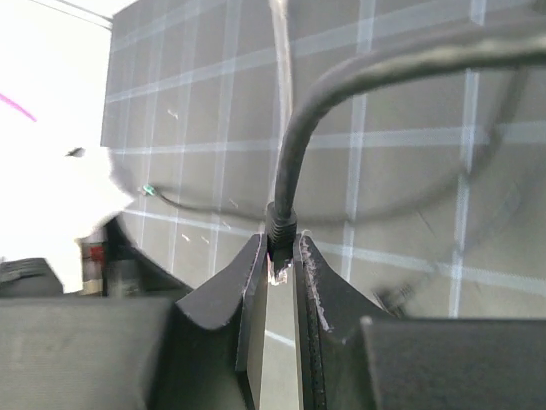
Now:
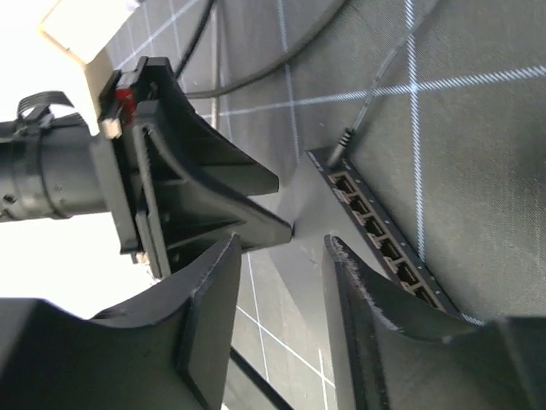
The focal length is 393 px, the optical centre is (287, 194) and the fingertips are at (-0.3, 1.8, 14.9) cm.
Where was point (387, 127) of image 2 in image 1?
[436, 293]
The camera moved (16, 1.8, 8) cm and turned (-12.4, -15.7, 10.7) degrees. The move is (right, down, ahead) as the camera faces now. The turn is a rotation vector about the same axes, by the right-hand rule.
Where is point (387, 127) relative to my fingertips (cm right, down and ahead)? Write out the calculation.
In image 1: (436, 293)
Lens distortion: small
Corrected for the turn = (436, 293) rotated by (12.4, 15.7, -10.7) degrees = (582, 171)
Disparity in x = 582 − 387 = 195 px
Pixels from centre = 582 − 287 = 295 px
Depth = (focal length × move right − pixels from centre × move ahead) ÷ disparity = (393 × 16 − 295 × 8) ÷ 195 = (6288 − 2360) ÷ 195 = 3928 ÷ 195 = 20.1 cm
Right of the camera = (x − centre x) × depth ÷ focal length = (387 − 287) × 20.1 ÷ 393 = 5.1 cm
Down from the camera = (y − centre y) × depth ÷ focal length = (127 − 194) × 20.1 ÷ 393 = -3.4 cm
From the fingertips = (right, down, depth) − fingertips = (5.1, -3.4, 20.1) − (-0.3, 1.8, 14.9) = (5.4, -5.2, 5.2) cm
Between the fingers? no
